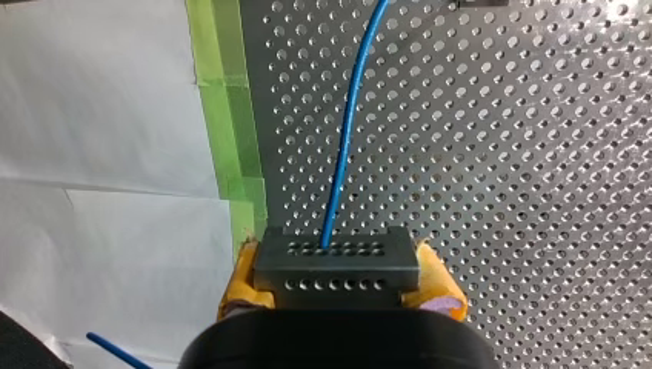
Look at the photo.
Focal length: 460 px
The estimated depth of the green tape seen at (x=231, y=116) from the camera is forty-five centimetres.
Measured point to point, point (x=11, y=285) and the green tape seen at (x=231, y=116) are forty-one centimetres apart.
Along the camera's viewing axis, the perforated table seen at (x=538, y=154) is forty-two centimetres out.
